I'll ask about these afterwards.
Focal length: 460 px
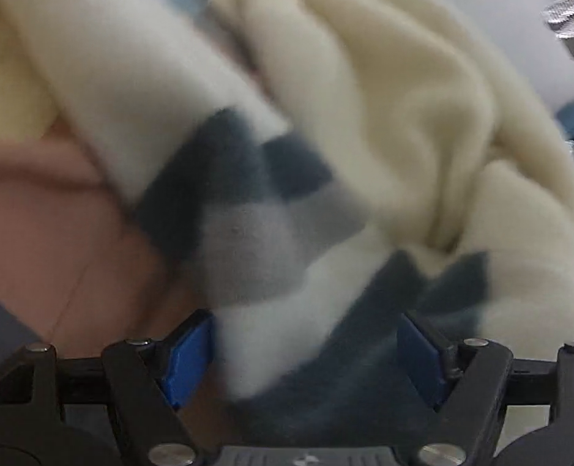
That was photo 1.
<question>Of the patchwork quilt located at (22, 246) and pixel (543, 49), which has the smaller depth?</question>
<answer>the patchwork quilt located at (22, 246)</answer>
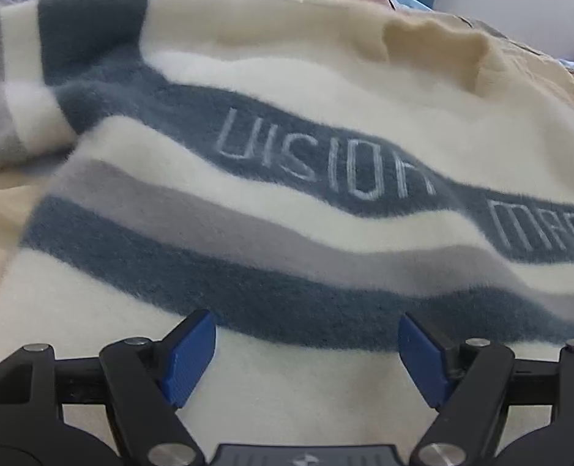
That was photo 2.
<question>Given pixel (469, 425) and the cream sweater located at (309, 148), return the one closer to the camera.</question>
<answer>pixel (469, 425)</answer>
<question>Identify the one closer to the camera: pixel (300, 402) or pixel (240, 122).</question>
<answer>pixel (300, 402)</answer>
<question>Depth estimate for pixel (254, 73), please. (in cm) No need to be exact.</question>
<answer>33 centimeters</answer>
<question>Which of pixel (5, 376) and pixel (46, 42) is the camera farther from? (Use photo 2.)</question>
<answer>pixel (46, 42)</answer>
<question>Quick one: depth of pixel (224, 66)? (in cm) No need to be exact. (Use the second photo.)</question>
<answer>33 centimeters</answer>
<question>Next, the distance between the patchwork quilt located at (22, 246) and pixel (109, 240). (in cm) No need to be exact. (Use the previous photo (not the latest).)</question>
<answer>4 centimeters</answer>
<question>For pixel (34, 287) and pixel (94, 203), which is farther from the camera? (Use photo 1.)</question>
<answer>pixel (94, 203)</answer>
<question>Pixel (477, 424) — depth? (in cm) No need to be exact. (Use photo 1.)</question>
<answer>7 centimeters</answer>
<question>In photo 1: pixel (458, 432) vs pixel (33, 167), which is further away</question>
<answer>pixel (33, 167)</answer>
